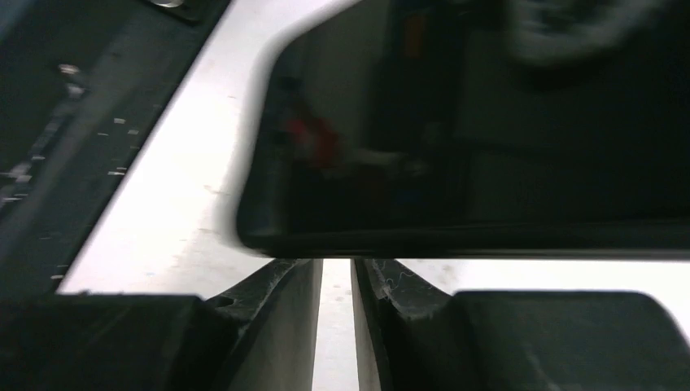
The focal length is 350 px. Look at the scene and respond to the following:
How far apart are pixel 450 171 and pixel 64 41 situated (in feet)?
1.190

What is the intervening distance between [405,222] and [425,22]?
0.045 m

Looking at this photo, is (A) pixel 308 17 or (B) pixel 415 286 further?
(A) pixel 308 17

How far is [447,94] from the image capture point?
6.8 centimetres

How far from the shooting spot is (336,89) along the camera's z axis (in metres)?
0.091

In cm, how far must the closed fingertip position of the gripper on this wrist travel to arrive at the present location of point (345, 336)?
17.9

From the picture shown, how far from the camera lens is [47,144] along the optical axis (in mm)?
272

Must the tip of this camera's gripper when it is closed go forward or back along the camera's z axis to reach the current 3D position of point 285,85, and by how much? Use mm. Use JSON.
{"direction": "back", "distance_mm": 43}

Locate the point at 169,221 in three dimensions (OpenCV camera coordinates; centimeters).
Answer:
(-14.0, 2.1, 28.5)

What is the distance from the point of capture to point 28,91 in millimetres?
276

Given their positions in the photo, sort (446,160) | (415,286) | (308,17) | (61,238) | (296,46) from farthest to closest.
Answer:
(308,17) > (61,238) > (296,46) > (415,286) > (446,160)

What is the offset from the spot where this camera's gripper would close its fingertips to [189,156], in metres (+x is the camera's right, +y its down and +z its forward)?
(-0.127, -0.051, 0.150)

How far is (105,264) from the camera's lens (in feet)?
0.874

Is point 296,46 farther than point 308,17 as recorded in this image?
No

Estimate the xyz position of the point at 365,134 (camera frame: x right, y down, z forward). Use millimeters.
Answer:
(5, -14, 80)

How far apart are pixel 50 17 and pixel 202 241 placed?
228 millimetres

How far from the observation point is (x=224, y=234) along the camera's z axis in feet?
0.962

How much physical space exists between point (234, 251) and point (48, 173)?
152 mm

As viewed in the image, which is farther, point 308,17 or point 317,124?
point 308,17

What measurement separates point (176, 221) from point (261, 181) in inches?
8.59

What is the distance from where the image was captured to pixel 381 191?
0.072m

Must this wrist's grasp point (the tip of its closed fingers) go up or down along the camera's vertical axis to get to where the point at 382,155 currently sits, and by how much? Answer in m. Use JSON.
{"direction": "up", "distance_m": 0.027}

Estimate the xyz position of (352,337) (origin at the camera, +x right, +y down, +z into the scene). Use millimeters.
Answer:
(9, 121, 299)

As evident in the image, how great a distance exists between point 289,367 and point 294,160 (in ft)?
0.172

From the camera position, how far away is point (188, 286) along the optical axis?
0.278 m

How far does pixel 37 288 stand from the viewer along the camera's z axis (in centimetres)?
25.0

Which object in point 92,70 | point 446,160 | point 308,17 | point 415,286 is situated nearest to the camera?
point 446,160
